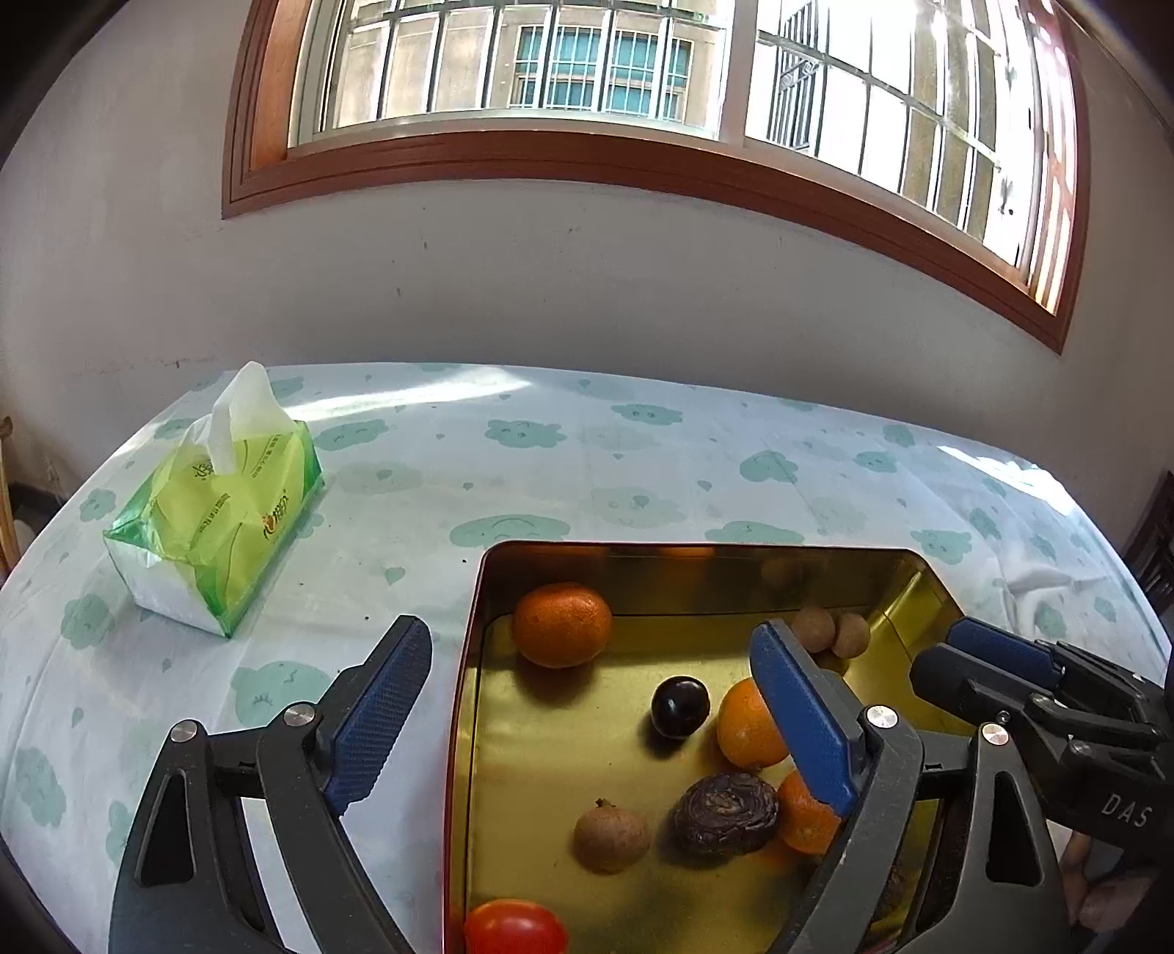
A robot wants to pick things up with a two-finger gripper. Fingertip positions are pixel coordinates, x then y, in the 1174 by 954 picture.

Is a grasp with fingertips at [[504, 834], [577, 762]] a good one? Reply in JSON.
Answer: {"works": false, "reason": "misses"}

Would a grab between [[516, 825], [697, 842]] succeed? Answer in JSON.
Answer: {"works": false, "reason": "blocked"}

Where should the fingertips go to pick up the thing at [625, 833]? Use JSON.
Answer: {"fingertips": [[555, 803], [660, 878]]}

